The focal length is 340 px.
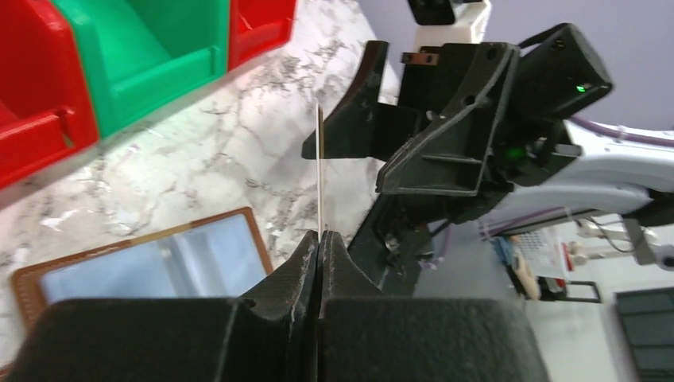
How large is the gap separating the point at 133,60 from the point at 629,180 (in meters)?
0.516

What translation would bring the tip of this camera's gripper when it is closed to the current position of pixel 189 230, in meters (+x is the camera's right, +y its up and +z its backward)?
(-0.099, -0.006, -0.093)

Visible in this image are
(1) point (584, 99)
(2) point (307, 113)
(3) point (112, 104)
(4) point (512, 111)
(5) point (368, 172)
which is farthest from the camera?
(5) point (368, 172)

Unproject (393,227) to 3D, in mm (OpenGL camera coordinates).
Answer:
(72, -44, -471)

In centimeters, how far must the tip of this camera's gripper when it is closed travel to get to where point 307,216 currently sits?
20.9

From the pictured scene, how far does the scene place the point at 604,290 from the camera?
2328 millimetres

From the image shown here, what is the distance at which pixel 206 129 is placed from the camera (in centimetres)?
28.9

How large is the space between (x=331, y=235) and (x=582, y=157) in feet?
1.109

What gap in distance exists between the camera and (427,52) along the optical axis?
27.2cm

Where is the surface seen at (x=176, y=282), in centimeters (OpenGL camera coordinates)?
(-10.6, -5.6, -22.2)

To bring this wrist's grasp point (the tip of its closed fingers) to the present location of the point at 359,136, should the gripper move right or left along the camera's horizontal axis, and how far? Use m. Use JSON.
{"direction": "right", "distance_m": 0.024}

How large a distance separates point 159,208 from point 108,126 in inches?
2.62

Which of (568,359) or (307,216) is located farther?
(568,359)

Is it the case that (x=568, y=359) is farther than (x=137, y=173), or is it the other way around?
(x=568, y=359)

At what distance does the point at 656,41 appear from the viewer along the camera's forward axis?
0.536 meters

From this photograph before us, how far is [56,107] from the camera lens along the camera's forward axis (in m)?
0.171

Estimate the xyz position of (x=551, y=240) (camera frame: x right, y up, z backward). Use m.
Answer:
(0.632, -0.136, -1.020)

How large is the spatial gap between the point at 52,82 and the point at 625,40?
73.8cm

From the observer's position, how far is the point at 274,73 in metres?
0.384

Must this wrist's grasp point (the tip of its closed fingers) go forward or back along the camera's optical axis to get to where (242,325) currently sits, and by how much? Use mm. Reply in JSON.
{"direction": "back", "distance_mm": 113}

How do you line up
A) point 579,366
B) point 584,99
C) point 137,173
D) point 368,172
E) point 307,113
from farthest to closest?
point 579,366
point 368,172
point 307,113
point 584,99
point 137,173

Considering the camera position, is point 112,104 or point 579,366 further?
point 579,366

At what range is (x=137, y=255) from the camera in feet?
0.689

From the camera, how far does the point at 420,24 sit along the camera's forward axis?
280 millimetres

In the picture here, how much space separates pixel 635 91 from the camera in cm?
57.6

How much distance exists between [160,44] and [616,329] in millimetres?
2803

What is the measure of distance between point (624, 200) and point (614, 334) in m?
2.324
